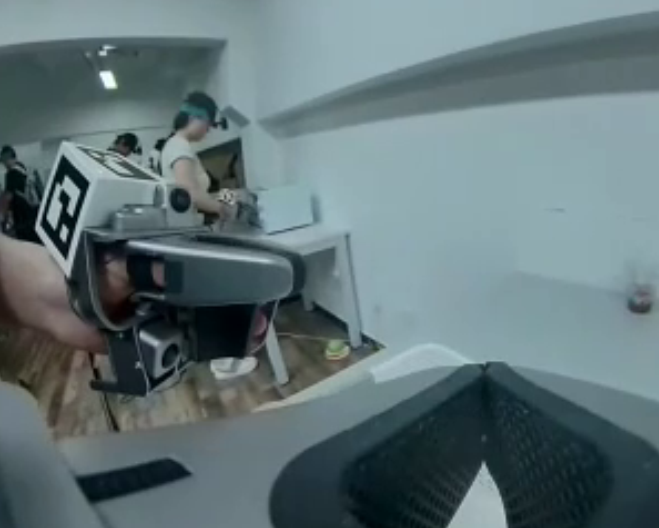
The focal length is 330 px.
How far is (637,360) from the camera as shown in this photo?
0.480 meters

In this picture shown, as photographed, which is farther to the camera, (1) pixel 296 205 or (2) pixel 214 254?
(1) pixel 296 205

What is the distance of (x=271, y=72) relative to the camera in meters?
2.128

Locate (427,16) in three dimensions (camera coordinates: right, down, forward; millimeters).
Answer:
(249, -790, 884)

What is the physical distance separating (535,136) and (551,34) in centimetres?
31.3

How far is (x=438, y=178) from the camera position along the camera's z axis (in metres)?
1.230

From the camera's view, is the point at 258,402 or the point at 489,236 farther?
the point at 258,402

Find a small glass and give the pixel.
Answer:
[642, 296]

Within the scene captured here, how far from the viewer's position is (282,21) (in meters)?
1.855

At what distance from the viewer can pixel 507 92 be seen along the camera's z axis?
0.845m

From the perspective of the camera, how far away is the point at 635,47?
46.3 centimetres

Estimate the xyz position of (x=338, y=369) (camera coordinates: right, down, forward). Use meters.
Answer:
(0.031, 0.609, 2.041)

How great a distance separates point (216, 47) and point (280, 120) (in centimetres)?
95.9

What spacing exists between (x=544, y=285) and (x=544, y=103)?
0.560 meters

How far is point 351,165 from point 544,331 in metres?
1.340

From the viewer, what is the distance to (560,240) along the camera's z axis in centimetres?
83.4

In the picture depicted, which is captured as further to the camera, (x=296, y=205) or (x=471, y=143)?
(x=296, y=205)

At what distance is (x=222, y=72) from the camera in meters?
2.528
